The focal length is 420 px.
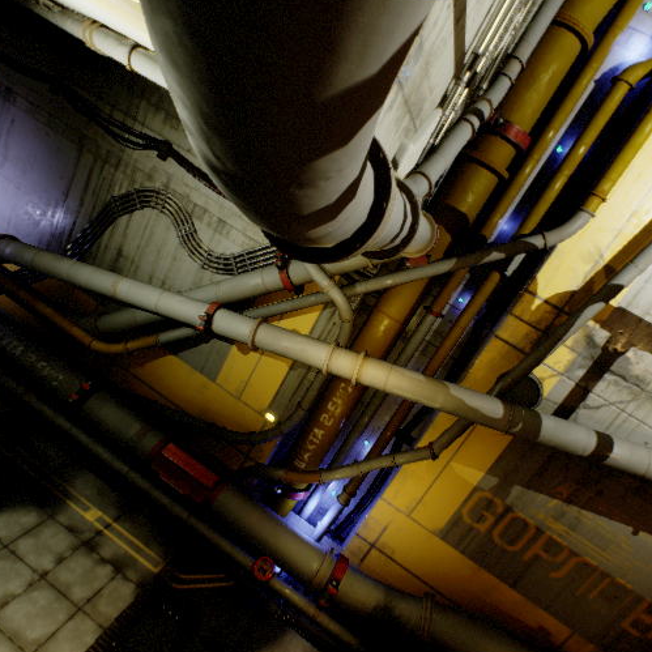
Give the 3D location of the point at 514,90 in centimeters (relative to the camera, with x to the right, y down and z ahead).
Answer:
(297, -370, 649)

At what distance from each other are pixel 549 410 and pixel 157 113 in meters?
9.54

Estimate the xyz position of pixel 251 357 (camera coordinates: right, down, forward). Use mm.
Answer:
(-1568, 669, 8932)

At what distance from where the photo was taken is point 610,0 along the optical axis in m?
6.02

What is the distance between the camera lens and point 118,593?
6582mm

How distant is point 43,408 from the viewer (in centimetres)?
867

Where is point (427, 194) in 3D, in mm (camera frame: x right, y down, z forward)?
(1106, -1424, 4483)

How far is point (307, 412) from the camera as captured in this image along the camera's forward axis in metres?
8.48

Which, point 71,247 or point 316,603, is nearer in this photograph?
point 316,603

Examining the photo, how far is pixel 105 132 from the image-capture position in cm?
910

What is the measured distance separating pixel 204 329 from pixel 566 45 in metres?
7.33

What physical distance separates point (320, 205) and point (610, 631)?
33.8 feet

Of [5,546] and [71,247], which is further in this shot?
[71,247]

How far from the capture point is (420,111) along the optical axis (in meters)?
3.91

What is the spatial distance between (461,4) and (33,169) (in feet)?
33.6

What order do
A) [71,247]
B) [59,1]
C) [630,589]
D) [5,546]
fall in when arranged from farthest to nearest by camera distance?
1. [71,247]
2. [630,589]
3. [5,546]
4. [59,1]

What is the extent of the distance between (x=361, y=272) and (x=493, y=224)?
2.46 meters

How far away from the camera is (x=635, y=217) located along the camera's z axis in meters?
6.46

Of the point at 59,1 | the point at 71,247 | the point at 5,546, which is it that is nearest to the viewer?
the point at 59,1

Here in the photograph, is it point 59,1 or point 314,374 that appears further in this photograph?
point 314,374

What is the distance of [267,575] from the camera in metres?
7.60

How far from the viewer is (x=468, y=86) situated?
455 cm

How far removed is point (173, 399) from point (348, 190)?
9.45 meters
